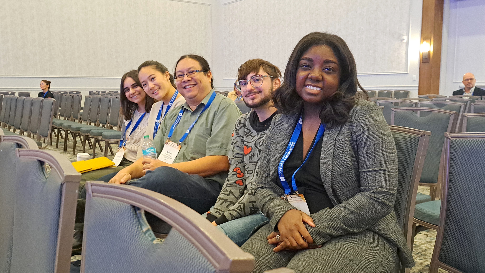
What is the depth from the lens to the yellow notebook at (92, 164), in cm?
274.4
